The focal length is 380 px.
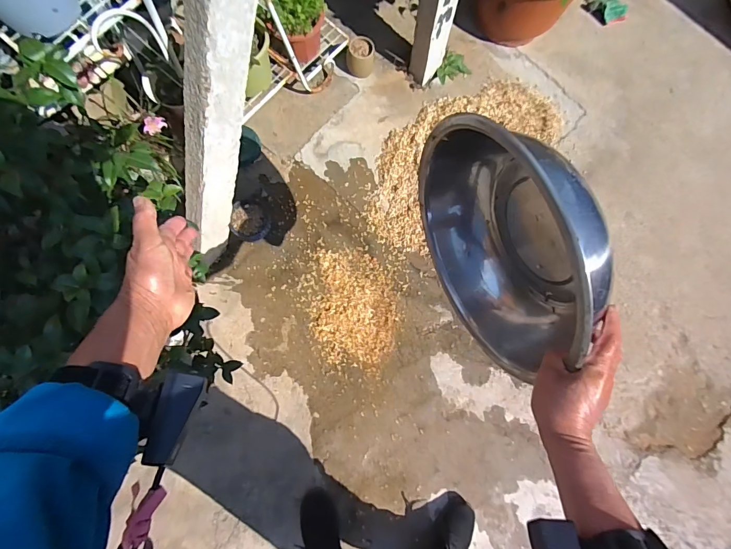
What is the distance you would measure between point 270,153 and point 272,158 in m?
0.019

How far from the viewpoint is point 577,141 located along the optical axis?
1.285 metres

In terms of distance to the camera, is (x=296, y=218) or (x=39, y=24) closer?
(x=39, y=24)

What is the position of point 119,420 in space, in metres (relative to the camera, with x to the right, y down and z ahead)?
(-0.168, 0.100, 0.261)

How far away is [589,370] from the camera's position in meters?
0.366

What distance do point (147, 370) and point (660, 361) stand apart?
1314 millimetres

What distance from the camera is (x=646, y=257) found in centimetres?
121.7

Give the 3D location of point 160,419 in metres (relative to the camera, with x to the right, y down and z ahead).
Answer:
(-0.158, 0.112, 0.295)

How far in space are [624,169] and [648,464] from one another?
2.941 ft

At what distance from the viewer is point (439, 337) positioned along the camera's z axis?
109.1 centimetres

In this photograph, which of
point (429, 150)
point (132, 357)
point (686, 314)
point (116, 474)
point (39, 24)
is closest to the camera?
point (116, 474)

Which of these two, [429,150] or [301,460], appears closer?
[429,150]

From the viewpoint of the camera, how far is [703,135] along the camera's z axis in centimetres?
128.8

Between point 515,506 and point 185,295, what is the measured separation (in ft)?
3.278

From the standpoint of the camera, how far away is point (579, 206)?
14.00 inches

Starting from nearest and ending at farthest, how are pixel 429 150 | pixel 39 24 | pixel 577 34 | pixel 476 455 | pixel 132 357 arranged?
1. pixel 132 357
2. pixel 429 150
3. pixel 39 24
4. pixel 476 455
5. pixel 577 34

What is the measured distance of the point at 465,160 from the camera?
0.553 meters

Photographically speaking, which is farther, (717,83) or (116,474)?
(717,83)

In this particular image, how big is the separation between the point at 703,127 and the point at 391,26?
1101 mm

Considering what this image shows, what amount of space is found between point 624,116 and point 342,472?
1.435 m

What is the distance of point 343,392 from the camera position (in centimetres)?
105.5

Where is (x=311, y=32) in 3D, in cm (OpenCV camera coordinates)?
(-14.7, -65.4, 103.2)

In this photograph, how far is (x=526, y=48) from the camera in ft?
4.277
